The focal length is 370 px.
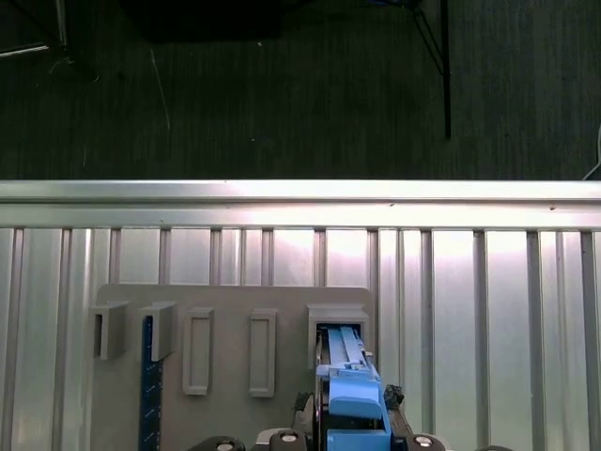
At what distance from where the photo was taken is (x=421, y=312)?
0.903 ft

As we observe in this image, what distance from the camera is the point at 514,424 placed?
0.267 metres

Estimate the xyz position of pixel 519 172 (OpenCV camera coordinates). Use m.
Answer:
(0.613, -0.161, 1.030)

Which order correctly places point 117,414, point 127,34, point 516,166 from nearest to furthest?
point 117,414, point 516,166, point 127,34

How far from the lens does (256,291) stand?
0.885ft

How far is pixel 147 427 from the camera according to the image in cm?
25.0

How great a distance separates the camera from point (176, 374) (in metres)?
0.267

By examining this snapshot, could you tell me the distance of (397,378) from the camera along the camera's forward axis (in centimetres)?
27.1

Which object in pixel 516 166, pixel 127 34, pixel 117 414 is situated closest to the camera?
pixel 117 414

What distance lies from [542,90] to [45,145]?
1.454m

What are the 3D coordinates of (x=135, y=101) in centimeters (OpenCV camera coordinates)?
(-48.7, -38.1, 109.0)

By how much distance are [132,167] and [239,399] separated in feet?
3.193

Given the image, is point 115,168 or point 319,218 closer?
point 319,218

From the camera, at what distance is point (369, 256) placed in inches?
10.93

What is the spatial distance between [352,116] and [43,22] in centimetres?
95.6

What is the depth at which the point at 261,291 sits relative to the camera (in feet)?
0.885

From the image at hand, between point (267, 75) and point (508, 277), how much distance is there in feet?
3.179

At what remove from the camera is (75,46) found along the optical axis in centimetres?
111.1

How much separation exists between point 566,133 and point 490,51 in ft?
1.042

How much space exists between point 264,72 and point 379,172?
17.42 inches

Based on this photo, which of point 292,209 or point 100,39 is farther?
point 100,39

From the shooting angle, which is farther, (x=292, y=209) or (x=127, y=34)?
(x=127, y=34)

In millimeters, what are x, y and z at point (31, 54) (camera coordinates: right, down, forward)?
(-815, -532, 1113)
